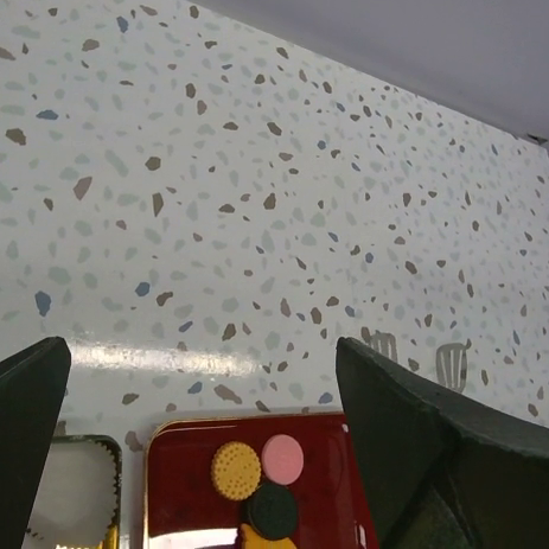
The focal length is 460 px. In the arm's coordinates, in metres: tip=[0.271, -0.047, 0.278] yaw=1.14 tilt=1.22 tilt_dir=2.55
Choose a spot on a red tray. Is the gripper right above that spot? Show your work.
Red tray: pixel (187, 516)
Where the gripper would land: (75, 396)
Gap right in the picture ~ 0.101 m
Gap up in the picture ~ -0.095 m
Picture right, in the arm's axes = (cos(yaw), sin(yaw)) = (cos(1.14), sin(1.14)) = (0.418, 0.909)
Picture up, in the arm's axes = (-sin(yaw), cos(yaw)) = (-0.909, 0.418)
Move = gap right * picture right + gap up * picture up = 0.101 * (0.418, 0.909) + (-0.095) * (-0.909, 0.418) = (0.129, 0.052) m
New position = tip + move = (0.271, -0.047) + (0.129, 0.052) = (0.400, 0.005) m
Length of the move = sqrt(0.129**2 + 0.052**2) = 0.139 m
Lined up (within 0.02 m)? 0.139 >= 0.02, so no
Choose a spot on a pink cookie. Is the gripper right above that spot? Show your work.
Pink cookie: pixel (282, 457)
Where the gripper would land: (75, 396)
Gap right in the picture ~ 0.193 m
Gap up in the picture ~ -0.050 m
Picture right, in the arm's axes = (cos(yaw), sin(yaw)) = (cos(1.14), sin(1.14)) = (0.418, 0.909)
Picture up, in the arm's axes = (-sin(yaw), cos(yaw)) = (-0.909, 0.418)
Move = gap right * picture right + gap up * picture up = 0.193 * (0.418, 0.909) + (-0.050) * (-0.909, 0.418) = (0.126, 0.155) m
New position = tip + move = (0.271, -0.047) + (0.126, 0.155) = (0.397, 0.108) m
Length of the move = sqrt(0.126**2 + 0.155**2) = 0.200 m
Lined up (within 0.02 m)? 0.200 >= 0.02, so no
